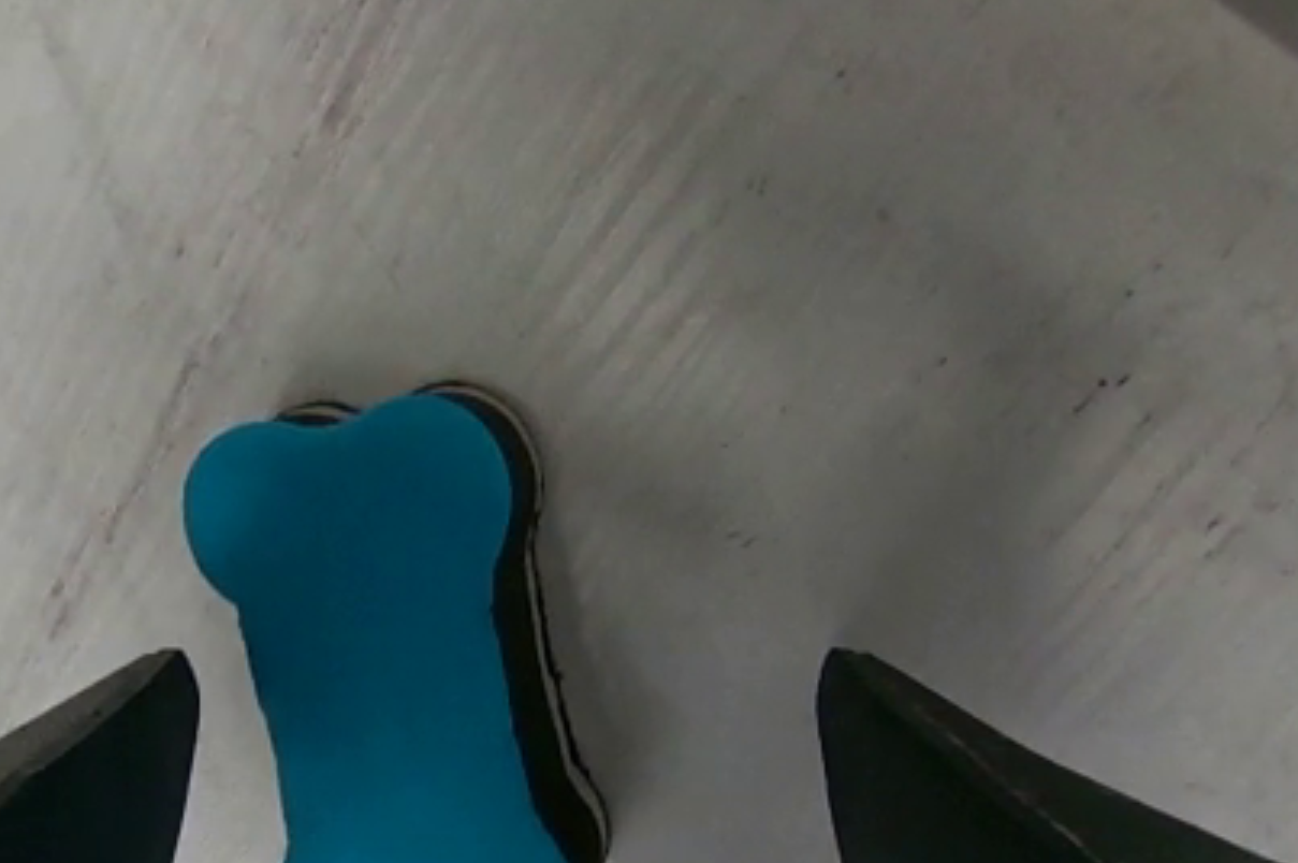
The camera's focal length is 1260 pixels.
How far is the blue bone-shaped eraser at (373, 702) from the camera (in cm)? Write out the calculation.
Real size: about 3.5 cm
Edges: (267, 724), (551, 666)
Size in the image = sqrt((551 - 267)^2 + (724 - 666)^2) = 290 px
Distance from the camera = focal length * real size / size in the image = 1260 * 3.5 / 290 = 15.2 cm
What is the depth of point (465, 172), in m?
0.152
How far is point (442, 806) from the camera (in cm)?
14.8
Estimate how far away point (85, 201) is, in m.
0.163
